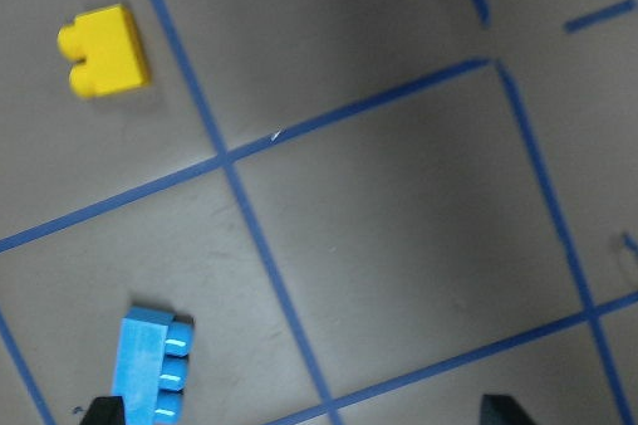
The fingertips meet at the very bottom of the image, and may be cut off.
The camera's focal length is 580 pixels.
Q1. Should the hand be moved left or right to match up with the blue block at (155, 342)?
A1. Left, that's it.

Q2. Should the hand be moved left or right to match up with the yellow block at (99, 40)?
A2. Left, that's it.

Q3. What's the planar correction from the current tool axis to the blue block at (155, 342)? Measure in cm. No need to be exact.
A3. Move the gripper 10 centimetres left and 10 centimetres down.

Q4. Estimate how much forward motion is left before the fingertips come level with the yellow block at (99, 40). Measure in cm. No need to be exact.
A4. Roughly 30 centimetres.

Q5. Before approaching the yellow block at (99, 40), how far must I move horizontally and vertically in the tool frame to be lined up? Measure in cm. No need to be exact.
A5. You'd move 14 centimetres left and 14 centimetres up.

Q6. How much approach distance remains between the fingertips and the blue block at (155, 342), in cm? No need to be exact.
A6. 31 centimetres forward.

